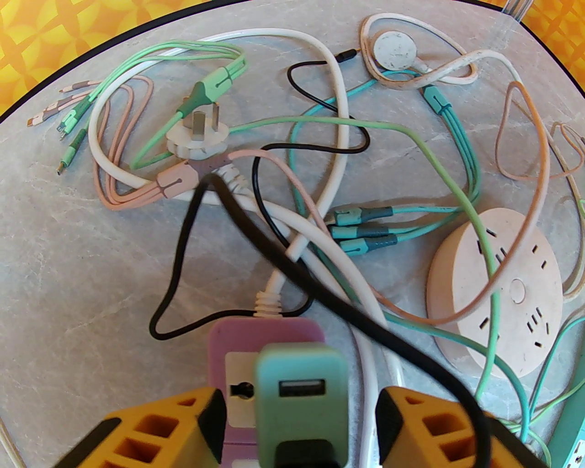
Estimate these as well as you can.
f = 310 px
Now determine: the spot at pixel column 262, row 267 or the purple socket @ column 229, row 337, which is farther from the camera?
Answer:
The spot at pixel column 262, row 267
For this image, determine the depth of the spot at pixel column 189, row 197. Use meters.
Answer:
Around 0.157 meters
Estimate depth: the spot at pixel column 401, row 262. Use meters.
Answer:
Around 0.165 meters
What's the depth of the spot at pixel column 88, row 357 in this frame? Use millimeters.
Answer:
Around 138 millimeters
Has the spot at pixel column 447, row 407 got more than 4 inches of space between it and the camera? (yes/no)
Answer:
No
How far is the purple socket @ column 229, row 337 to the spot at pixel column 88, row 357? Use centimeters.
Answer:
Around 9.9 centimeters
